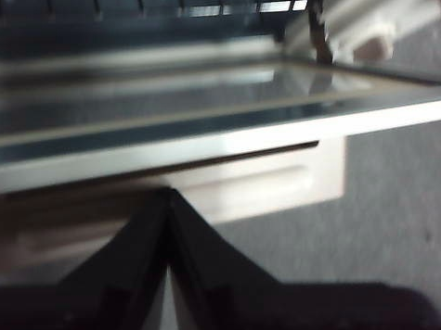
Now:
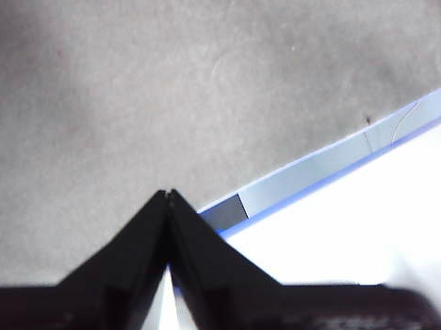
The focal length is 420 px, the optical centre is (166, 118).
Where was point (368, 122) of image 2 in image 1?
out of view
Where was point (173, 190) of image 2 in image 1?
on the gripper
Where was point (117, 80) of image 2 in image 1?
out of view
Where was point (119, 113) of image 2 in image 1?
out of view
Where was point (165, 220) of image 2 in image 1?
on the gripper
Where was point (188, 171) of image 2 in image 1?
out of view
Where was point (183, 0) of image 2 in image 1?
out of view
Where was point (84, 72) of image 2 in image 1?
out of view
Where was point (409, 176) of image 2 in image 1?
out of view
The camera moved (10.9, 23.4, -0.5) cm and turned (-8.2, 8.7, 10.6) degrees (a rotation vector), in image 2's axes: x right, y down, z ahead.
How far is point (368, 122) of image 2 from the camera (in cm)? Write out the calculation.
Match in image 1: out of view, so can't triangulate
Depth ≈ 39.1 cm
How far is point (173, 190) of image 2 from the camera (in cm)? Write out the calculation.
Match in image 1: it moves with the camera, so can't triangulate
Depth ≈ 13.6 cm
